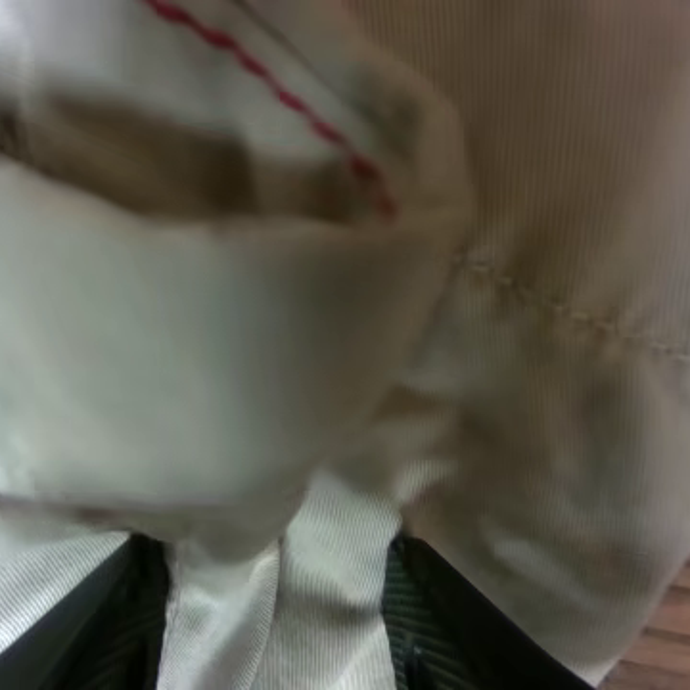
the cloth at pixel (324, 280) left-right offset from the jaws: 7 mm to the right
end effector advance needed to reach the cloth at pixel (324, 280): 10 mm
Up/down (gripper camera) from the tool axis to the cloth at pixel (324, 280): Up
